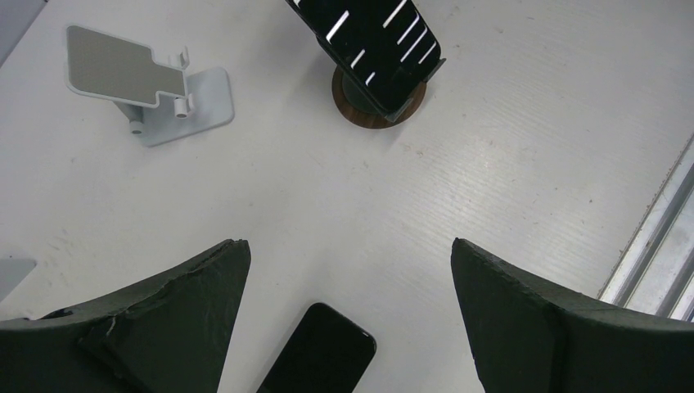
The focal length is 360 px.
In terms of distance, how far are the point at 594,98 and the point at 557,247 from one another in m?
0.14

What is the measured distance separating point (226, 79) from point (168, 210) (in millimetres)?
152

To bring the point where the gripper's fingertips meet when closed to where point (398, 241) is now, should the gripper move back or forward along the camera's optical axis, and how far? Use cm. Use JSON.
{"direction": "forward", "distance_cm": 17.6}

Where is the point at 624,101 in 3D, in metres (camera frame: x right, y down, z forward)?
(0.242, -0.088, 0.312)

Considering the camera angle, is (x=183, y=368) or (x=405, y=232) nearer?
(x=183, y=368)

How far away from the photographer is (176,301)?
8.9cm

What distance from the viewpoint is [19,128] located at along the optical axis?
1.392 ft

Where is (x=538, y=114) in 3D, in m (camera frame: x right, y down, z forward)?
(0.171, -0.078, 0.322)

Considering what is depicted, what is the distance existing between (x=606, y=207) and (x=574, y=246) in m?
0.04

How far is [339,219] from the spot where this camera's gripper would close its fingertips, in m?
0.19

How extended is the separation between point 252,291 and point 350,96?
0.21 metres

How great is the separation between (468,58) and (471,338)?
29.5 cm

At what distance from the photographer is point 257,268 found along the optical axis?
344mm

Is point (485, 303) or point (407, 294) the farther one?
point (407, 294)

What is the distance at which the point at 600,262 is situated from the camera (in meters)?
0.29

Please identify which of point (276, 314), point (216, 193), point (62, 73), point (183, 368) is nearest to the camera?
point (183, 368)

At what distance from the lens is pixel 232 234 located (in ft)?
1.16

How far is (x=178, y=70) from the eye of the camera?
0.34 metres

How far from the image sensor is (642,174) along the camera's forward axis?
0.30 metres

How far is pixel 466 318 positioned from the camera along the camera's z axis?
5.05 inches

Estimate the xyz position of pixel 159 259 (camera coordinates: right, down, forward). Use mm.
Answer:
(-198, 62, 364)

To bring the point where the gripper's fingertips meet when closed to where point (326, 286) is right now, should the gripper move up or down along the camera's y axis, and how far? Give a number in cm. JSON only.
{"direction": "down", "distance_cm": 6.2}

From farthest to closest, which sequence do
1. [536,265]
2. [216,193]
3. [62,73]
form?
[62,73] → [216,193] → [536,265]

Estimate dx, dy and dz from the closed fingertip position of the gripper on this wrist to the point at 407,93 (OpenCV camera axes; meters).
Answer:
(0.048, -0.106, 0.144)

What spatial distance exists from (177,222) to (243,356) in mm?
151

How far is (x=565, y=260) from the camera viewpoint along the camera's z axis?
299mm

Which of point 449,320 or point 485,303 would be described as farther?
point 449,320
